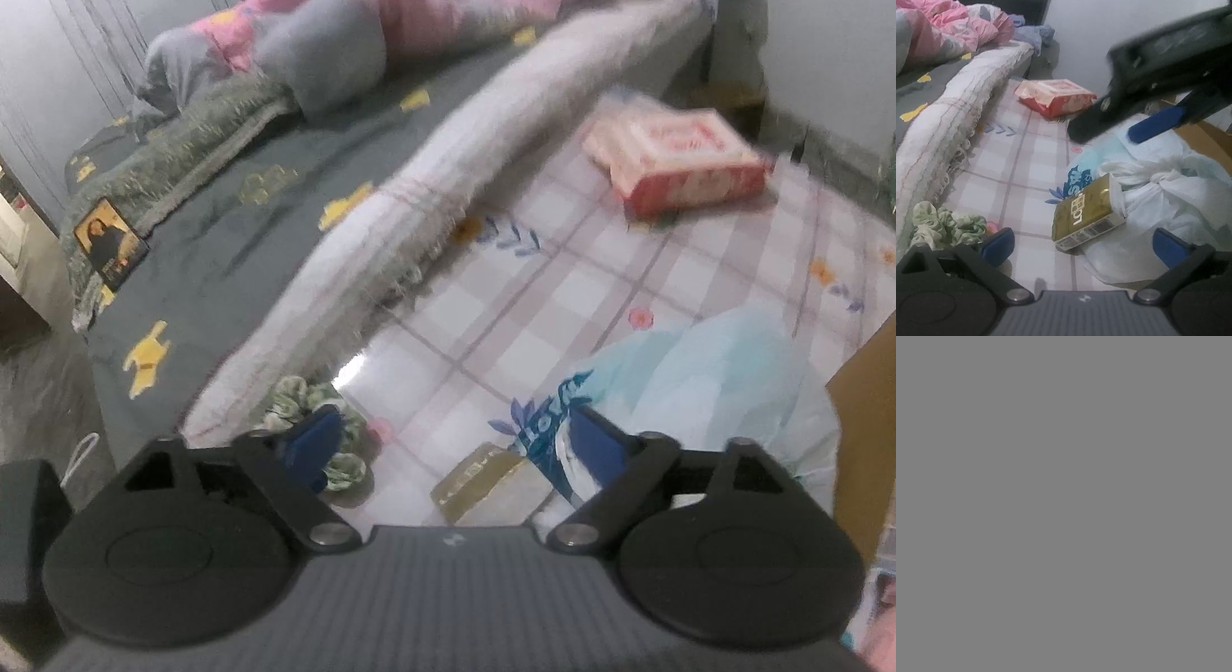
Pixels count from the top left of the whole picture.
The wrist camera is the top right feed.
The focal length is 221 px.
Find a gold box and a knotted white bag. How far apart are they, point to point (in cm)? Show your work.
Gold box: pixel (1086, 213), depth ≈ 19.8 cm
Knotted white bag: pixel (1176, 201), depth ≈ 19.9 cm
Offset in the image plane ≈ 8.8 cm
Depth offset = 19.9 − 19.8 = 0.1 cm
Straight-line distance = √(offset in the image plane² + depth offset²) = √(8.8² + 0.1²) = 8.8 cm
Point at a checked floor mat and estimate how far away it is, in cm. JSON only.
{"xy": [1022, 166], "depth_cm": 30.3}
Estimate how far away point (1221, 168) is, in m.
0.24
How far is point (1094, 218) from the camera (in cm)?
18.7
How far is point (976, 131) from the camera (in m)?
0.32
